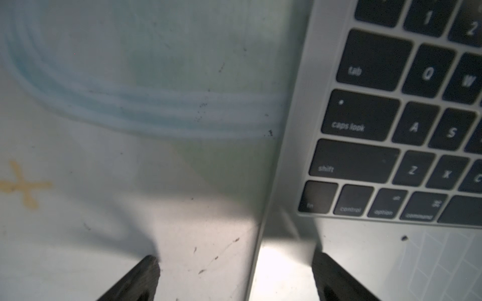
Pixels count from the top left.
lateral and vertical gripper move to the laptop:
2.8 inches to the right, 1.3 inches up
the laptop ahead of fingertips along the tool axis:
0.3 inches
